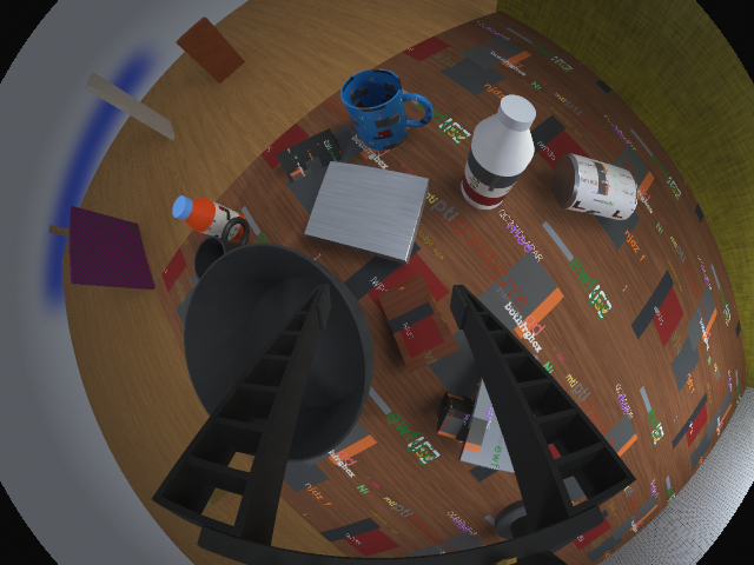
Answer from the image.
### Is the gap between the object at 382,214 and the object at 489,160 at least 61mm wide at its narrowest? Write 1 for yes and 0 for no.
0

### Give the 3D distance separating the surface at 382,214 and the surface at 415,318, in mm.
128mm

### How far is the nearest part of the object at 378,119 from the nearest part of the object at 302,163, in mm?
35mm

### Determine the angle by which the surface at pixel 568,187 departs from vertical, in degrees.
1°

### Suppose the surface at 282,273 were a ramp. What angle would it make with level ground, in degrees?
72°

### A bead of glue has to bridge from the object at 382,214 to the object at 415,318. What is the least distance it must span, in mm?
17mm

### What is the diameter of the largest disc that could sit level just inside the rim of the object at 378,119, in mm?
69mm

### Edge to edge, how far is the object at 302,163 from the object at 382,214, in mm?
17mm

